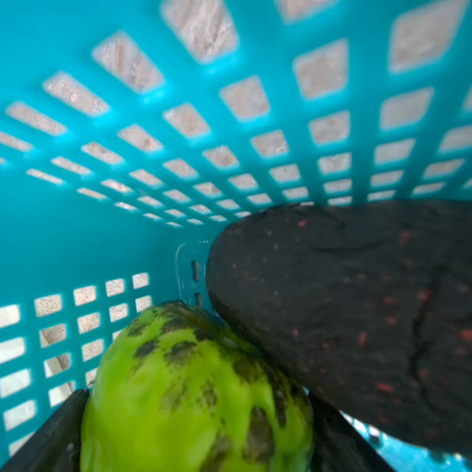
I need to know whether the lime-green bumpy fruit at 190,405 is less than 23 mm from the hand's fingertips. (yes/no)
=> no
